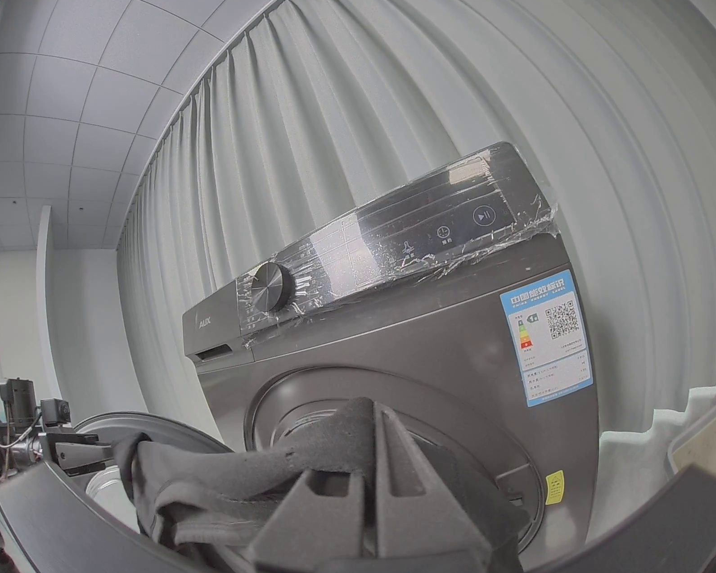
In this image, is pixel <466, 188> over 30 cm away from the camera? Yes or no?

no

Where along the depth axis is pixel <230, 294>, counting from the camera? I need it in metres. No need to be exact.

Roughly 0.33 m.

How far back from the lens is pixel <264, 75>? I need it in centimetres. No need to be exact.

Roughly 101 cm.

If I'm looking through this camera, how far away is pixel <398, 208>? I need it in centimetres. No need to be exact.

Depth: 21 cm.

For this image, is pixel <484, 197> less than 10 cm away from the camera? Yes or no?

no

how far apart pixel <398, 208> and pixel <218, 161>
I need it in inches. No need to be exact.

The distance is about 55 in.

